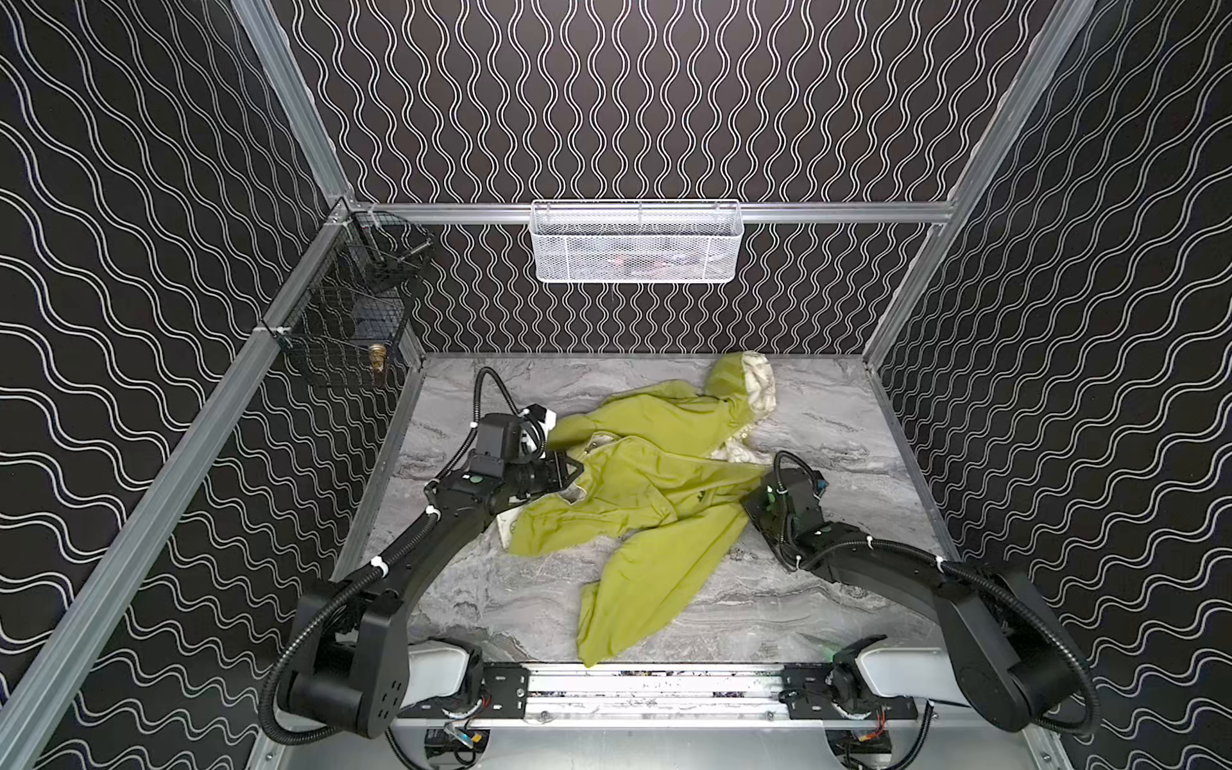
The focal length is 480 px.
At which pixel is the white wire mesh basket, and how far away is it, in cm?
(693, 246), 95.9 cm
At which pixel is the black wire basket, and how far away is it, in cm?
(345, 314), 95.5 cm
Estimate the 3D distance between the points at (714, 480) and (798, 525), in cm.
25.9
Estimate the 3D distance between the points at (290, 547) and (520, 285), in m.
0.68
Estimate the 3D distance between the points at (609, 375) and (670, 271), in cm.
33.9
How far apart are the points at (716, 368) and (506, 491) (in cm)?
68.3
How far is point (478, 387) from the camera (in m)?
0.68
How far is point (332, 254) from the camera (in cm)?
85.1
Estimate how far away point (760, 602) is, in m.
0.85
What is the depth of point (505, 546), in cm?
90.3
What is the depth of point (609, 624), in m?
0.79
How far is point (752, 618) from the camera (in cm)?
83.9
